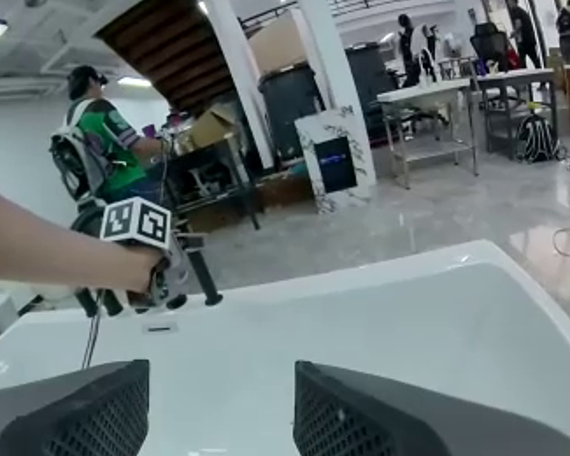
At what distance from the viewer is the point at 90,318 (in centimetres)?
60.5

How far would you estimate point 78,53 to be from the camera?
8.182ft

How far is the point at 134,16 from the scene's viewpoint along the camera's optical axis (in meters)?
2.358

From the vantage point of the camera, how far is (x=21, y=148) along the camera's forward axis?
7.326 feet

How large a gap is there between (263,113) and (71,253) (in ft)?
9.690

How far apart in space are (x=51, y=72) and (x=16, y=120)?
78.2cm

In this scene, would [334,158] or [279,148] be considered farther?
[279,148]

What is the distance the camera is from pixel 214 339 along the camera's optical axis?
46.7 centimetres

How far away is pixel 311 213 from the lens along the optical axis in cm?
245.3

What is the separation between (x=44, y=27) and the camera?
5.704 ft

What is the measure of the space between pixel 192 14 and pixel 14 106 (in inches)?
103.13

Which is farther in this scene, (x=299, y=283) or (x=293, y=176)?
(x=293, y=176)

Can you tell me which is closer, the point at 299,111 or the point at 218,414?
the point at 218,414

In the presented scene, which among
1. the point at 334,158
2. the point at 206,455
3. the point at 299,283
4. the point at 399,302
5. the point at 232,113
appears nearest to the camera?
the point at 206,455

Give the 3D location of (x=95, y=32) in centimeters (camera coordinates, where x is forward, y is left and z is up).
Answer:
(214.1, 201.4, 232.5)

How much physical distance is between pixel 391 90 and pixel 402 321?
2883mm

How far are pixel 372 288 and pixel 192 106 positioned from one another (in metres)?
4.546

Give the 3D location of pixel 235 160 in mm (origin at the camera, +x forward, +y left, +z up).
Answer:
(2445, 446, 643)

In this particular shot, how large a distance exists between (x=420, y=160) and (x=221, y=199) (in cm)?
222.1

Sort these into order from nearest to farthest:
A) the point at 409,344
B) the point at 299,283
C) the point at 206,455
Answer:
the point at 206,455 < the point at 409,344 < the point at 299,283

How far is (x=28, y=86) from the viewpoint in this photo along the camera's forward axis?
2062 millimetres

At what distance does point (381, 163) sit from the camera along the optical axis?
316.5cm

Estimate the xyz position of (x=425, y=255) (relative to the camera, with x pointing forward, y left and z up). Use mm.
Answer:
(530, -284, -52)
